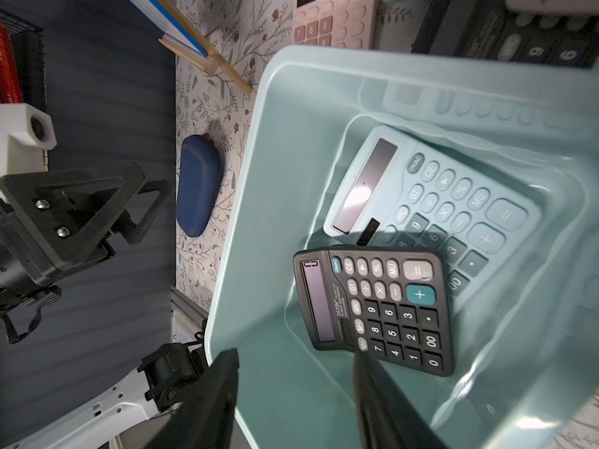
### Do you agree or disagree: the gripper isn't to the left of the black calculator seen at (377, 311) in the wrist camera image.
disagree

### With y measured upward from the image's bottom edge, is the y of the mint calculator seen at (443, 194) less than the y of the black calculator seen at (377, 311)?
no

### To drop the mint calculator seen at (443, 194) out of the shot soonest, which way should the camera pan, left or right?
left

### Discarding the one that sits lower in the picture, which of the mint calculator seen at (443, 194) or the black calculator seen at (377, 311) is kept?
the mint calculator

